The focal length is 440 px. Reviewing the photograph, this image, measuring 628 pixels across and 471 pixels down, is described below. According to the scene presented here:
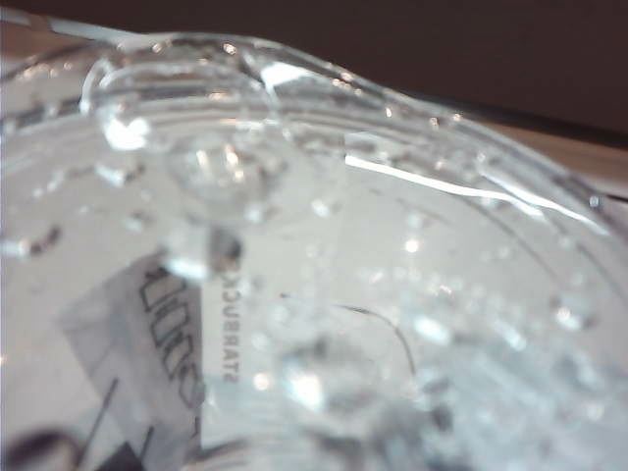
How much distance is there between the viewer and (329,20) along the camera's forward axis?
0.472 metres

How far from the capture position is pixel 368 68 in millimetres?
496

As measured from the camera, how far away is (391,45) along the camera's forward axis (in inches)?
18.79

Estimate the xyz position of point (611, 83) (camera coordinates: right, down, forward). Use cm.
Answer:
(30.0, -15.9, 46.3)

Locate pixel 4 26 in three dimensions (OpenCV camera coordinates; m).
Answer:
(-0.383, -0.253, 0.532)

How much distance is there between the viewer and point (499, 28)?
450 mm

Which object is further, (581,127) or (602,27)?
(581,127)

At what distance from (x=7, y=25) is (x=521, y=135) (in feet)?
2.035

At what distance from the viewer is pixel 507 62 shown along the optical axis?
1.536 ft

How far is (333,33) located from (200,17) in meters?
0.148

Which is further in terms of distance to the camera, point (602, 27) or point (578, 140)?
point (578, 140)

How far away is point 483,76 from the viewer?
1.578 feet

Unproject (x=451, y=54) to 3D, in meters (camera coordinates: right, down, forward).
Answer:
(0.137, -0.192, 0.472)

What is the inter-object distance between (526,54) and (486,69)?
1.57 inches

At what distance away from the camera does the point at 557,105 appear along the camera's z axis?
19.17 inches

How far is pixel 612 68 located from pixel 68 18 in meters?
0.601

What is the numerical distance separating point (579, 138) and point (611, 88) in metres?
0.060

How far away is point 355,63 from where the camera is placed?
19.48 inches

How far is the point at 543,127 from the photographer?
504 millimetres

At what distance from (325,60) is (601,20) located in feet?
0.901
